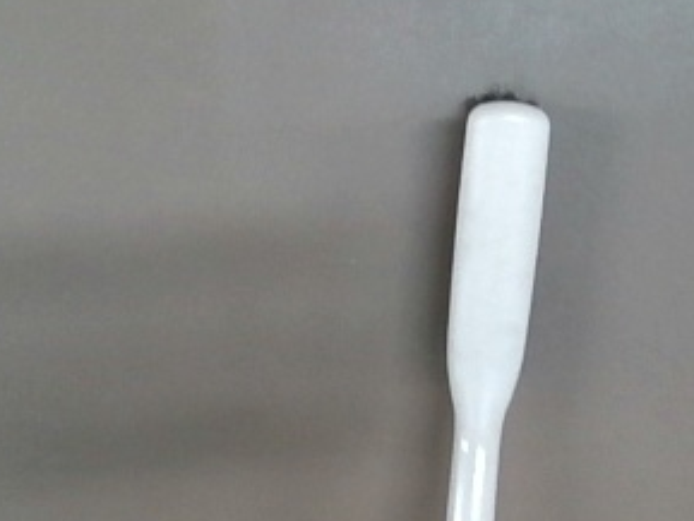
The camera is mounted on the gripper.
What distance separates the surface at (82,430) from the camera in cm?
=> 52.6
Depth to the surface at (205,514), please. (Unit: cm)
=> 53.2
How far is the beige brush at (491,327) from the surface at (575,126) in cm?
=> 11.4
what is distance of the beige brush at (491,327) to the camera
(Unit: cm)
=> 44.8
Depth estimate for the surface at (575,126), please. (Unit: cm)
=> 47.6
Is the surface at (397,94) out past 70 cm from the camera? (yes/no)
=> no
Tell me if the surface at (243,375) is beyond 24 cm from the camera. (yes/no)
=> yes
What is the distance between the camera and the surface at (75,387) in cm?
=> 52.1
